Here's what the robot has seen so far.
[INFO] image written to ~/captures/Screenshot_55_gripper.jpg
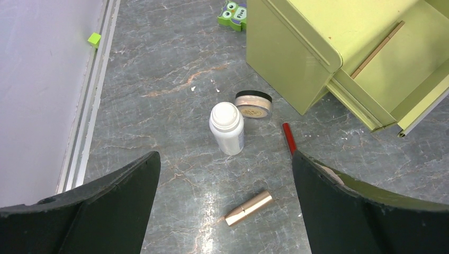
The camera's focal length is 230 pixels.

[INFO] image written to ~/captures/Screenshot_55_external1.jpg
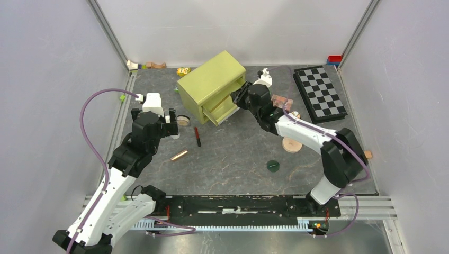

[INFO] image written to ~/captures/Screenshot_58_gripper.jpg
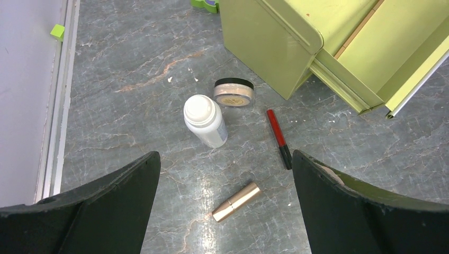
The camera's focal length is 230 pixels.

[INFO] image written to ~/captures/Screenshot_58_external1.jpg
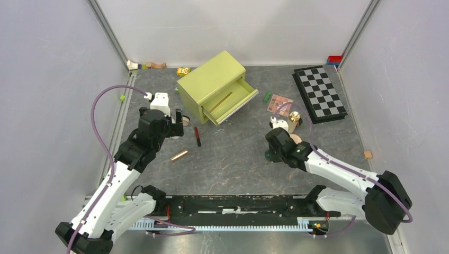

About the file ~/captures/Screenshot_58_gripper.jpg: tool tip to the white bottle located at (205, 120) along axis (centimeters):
7.6
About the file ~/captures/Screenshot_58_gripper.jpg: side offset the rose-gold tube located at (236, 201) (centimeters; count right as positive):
1.5
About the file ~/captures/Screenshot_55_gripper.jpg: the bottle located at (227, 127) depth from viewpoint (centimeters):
26.1
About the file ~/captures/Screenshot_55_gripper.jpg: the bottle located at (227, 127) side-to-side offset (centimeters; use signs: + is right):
0.1
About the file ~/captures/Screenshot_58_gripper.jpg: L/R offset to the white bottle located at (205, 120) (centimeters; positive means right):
-2.1
